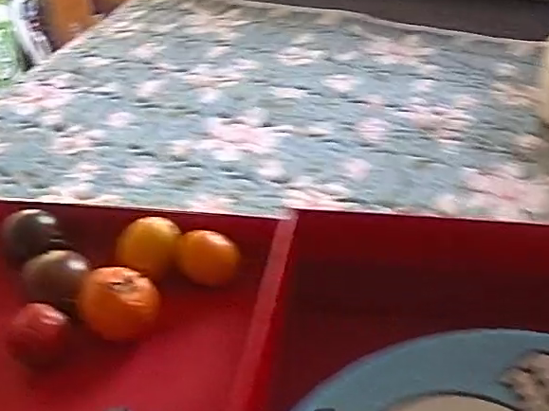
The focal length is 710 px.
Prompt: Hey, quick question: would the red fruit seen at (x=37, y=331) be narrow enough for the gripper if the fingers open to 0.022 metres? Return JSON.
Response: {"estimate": false}

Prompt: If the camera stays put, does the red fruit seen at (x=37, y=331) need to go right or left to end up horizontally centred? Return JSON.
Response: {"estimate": "right"}

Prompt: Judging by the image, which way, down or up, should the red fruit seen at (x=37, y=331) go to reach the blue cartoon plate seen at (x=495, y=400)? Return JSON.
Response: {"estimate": "down"}

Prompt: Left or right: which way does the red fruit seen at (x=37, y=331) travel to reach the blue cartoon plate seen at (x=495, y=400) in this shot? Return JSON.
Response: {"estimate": "right"}

